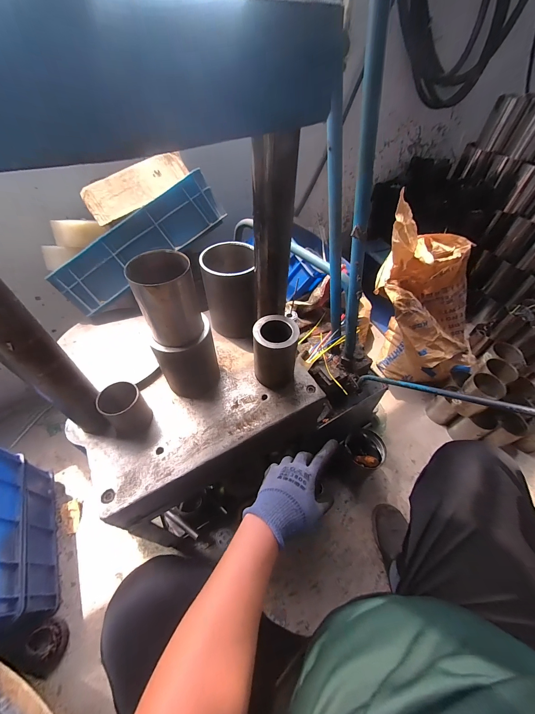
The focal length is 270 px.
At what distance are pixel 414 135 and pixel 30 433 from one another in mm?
2016

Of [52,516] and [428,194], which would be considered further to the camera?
[428,194]

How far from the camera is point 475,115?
1308 mm

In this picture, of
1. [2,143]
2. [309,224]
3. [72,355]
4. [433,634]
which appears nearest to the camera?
[433,634]

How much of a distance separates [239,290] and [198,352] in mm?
161

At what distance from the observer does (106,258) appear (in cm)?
63.2

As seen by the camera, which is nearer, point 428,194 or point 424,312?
point 424,312

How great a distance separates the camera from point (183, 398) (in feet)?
1.879

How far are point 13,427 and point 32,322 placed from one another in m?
1.115

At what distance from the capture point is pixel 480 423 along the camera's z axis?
0.906 meters

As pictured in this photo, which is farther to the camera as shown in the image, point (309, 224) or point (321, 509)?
point (309, 224)

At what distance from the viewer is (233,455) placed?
83.8cm

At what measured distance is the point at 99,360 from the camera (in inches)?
25.94

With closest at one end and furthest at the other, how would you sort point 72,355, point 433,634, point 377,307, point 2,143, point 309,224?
point 433,634
point 2,143
point 72,355
point 309,224
point 377,307

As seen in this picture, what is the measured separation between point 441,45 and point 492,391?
1242 millimetres

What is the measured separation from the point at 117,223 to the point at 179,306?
36.3cm

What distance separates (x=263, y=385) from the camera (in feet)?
1.955

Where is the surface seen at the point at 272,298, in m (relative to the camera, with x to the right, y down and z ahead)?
(0.011, -0.118, 0.548)

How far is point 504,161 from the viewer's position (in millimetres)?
1117

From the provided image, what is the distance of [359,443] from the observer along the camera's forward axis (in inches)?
33.85

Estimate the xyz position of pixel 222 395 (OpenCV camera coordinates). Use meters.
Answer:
(-0.097, 0.082, 0.580)

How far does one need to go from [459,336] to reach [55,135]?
1.246m

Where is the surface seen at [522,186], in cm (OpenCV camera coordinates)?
(103.6, -69.1, 109.8)
